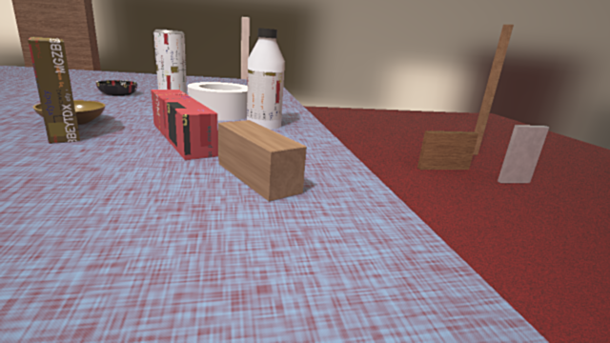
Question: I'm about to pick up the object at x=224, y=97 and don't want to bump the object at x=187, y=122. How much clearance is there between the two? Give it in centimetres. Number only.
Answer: 4.7

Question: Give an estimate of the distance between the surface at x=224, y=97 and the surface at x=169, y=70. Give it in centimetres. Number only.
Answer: 16.0

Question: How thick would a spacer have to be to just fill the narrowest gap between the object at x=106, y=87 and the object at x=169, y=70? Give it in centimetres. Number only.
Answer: 6.7

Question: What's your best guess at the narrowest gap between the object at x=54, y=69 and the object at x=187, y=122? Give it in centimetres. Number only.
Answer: 9.6

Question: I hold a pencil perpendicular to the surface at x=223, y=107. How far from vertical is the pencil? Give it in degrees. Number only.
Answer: 90

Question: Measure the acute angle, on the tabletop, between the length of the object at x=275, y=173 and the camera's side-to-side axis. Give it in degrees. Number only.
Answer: 53

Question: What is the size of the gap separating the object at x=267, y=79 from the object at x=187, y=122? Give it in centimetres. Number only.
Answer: 9.6

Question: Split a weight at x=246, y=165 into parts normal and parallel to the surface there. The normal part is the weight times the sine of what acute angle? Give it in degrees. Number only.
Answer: 0

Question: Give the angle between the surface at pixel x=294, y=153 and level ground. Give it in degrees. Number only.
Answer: 89

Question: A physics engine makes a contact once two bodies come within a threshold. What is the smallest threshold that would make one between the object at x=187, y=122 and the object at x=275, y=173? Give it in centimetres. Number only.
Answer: 2.4

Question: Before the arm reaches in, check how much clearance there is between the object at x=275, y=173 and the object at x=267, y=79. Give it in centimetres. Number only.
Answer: 14.7

